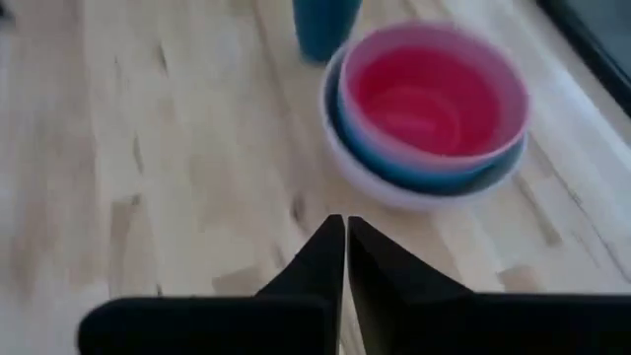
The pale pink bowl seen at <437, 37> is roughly 149 mm across.
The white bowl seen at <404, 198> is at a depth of 252 mm.
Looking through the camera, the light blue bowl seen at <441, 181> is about 243 mm away.
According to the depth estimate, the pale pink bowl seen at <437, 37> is 290 mm from the camera.
